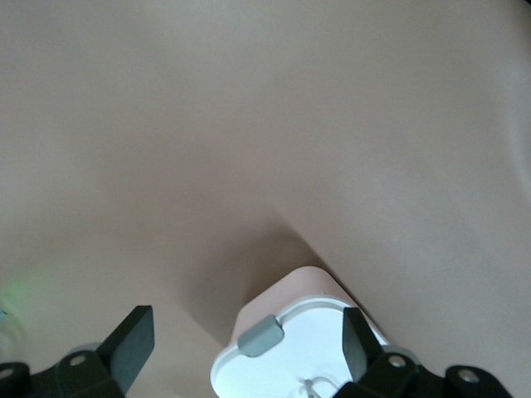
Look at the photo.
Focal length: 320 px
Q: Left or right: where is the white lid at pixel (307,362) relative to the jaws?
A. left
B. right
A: B. right
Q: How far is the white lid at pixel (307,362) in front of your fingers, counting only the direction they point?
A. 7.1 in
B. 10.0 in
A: B. 10.0 in
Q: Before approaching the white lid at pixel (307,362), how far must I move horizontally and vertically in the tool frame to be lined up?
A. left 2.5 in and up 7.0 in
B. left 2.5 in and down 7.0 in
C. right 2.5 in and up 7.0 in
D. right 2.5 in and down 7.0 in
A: D. right 2.5 in and down 7.0 in
